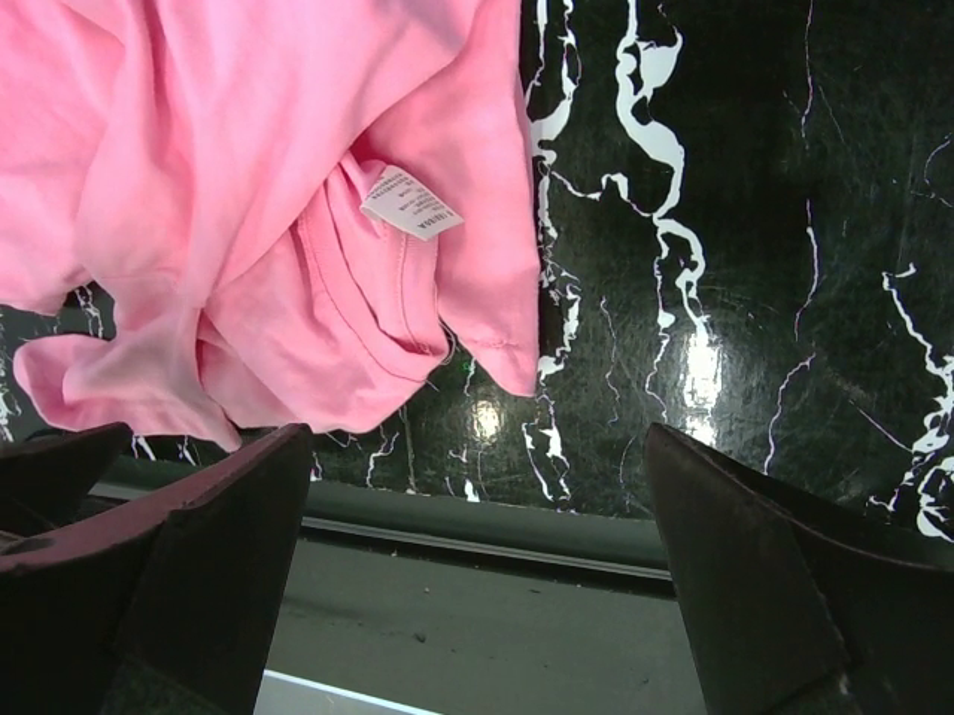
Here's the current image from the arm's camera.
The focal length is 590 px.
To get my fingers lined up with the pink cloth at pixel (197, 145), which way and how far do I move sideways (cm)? 11.7 centimetres to the left
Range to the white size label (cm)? Roughly 22.4 centimetres
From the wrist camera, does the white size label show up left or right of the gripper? Left
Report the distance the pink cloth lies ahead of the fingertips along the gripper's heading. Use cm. Roughly 14.6 centimetres
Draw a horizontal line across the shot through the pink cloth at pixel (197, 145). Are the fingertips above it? No
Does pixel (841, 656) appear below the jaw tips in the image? Yes
